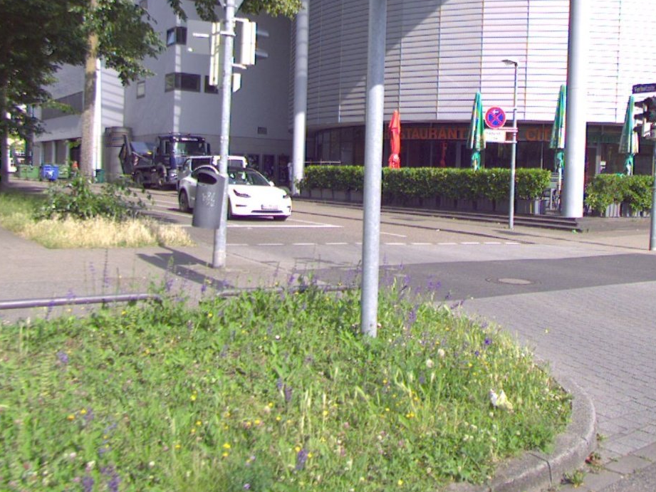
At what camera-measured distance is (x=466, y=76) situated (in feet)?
96.7

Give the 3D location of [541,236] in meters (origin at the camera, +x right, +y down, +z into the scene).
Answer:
(5.40, -0.25, 17.63)

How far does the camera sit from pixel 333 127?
37.4 meters

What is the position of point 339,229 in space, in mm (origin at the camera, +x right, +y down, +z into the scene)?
(290, -397, 17372)

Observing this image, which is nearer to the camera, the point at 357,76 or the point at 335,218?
the point at 335,218

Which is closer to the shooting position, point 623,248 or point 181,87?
point 623,248

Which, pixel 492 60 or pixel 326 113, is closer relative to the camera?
pixel 492 60

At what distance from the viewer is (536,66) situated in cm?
2849

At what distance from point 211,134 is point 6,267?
40.3m

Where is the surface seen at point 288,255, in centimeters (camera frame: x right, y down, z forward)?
(-61, 14, 1130)

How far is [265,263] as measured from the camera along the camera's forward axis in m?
10.3

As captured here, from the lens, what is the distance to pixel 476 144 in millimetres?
26986

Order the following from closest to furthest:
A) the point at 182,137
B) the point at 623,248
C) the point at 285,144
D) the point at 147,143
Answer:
the point at 623,248 → the point at 182,137 → the point at 147,143 → the point at 285,144

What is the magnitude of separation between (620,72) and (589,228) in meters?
12.2

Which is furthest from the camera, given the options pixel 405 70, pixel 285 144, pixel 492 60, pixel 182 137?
pixel 285 144

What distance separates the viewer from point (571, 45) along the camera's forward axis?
2024cm

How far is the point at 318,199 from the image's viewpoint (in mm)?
31643

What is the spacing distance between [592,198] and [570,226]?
2020 millimetres

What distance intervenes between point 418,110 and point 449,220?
9.89 m

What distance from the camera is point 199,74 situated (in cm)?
4719

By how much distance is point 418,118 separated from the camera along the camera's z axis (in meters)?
30.7

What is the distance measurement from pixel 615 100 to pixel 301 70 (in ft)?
46.4

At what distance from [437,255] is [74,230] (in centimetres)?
594
